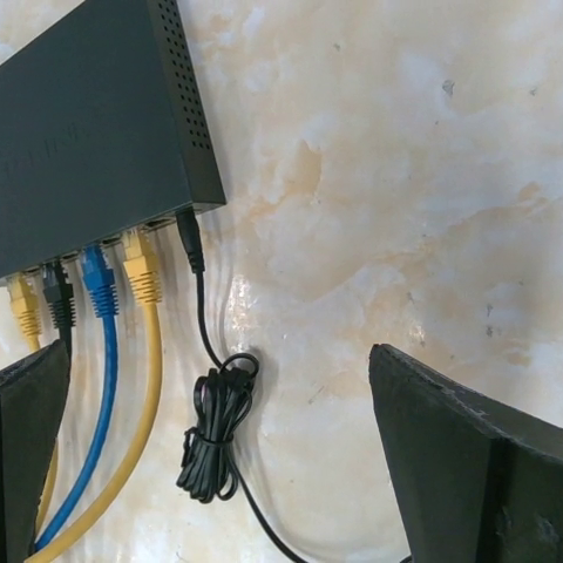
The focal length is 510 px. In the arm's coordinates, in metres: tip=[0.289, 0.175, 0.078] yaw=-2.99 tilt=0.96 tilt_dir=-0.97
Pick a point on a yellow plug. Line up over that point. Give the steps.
Yellow plug: pixel (21, 292)
Going straight down, the gripper lands at: (305, 331)
Offset right in the picture ≈ -0.154 m
Offset up in the picture ≈ 0.011 m
Picture right, in the arm's axes = (cos(yaw), sin(yaw)) = (cos(-2.99), sin(-2.99)) = (-0.989, -0.151)
Picture up, in the arm's axes = (-sin(yaw), cos(yaw)) = (0.151, -0.989)
Move = offset right × picture right + offset up × picture up = -0.154 × (-0.989, -0.151) + 0.011 × (0.151, -0.989) = (0.154, 0.012) m
Target = tip + move = (0.289, 0.175) + (0.154, 0.012) = (0.443, 0.187) m
Distance to move = √(0.154² + 0.012²) = 0.154 m
Lined up already (within 0.02 m)? 0.154 ≥ 0.02, so no
